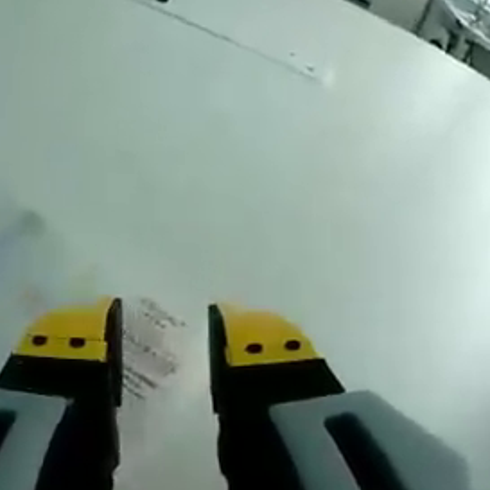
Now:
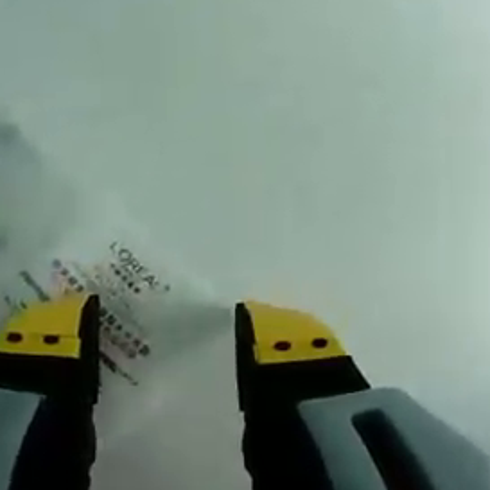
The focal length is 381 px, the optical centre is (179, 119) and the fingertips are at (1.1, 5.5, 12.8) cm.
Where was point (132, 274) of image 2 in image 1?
[157, 315]
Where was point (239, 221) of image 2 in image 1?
[224, 276]
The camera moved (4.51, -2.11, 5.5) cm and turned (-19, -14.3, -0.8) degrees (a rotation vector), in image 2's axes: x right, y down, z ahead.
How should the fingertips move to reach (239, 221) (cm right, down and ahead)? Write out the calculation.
Same point in image 1: (224, 276)
Lens distortion: too large to triangulate
Depth by eye ≈ 14.1 cm
Right of the camera = (x - centre x) · depth / focal length = (239 - 179) · 14.1 / 381 = 2.2 cm
Down from the camera = (y - centre y) · depth / focal length = (221 - 119) · 14.1 / 381 = 3.8 cm
Offset = (right, down, depth) - fingertips = (2.2, 3.8, 14.1) - (1.1, 5.5, 12.8) = (1.1, -1.7, 1.3) cm
If I closed now, would that point be between the fingertips? maybe
